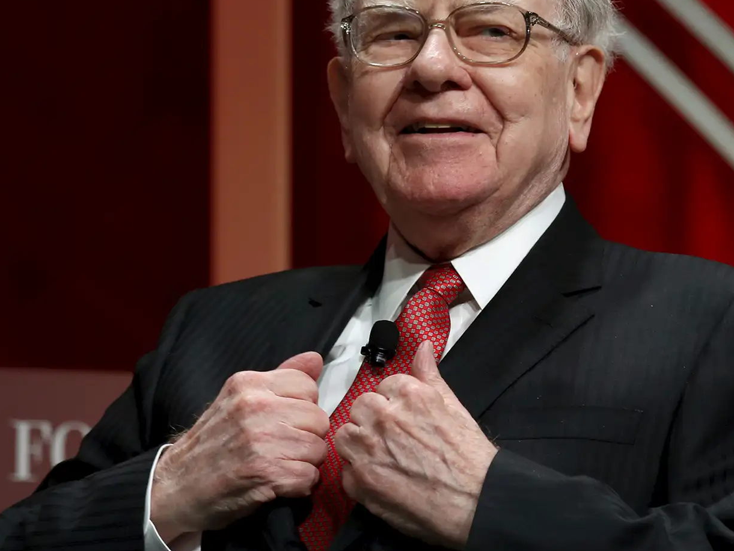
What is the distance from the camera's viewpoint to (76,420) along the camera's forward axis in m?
5.59

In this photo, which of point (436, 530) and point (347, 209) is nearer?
point (436, 530)

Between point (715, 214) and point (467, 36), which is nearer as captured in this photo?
point (467, 36)

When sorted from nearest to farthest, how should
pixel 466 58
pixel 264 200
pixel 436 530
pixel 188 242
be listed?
pixel 436 530, pixel 466 58, pixel 264 200, pixel 188 242

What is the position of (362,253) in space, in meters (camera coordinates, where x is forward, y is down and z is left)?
(7.09, -0.05, 0.01)

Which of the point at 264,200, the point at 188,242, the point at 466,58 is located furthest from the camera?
the point at 188,242

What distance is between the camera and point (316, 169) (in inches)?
282

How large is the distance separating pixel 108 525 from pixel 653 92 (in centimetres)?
412

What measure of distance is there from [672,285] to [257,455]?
629mm

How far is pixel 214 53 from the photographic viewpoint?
6351 mm

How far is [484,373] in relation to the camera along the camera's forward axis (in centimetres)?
342

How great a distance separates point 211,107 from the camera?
23.1 ft

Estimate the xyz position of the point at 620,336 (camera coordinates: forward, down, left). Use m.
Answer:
(3.50, 0.07, -0.29)

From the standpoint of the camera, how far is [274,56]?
6.26 meters

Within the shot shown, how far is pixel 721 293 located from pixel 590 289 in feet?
0.60

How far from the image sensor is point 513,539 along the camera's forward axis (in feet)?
9.73

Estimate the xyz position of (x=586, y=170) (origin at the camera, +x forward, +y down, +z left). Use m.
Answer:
(7.26, -0.25, -0.52)

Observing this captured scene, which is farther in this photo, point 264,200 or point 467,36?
point 264,200

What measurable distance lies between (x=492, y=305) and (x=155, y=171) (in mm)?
3790

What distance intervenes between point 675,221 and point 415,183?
366 centimetres

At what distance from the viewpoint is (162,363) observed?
3938 millimetres

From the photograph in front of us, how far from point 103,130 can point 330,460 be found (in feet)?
12.9

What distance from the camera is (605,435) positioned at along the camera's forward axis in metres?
3.31
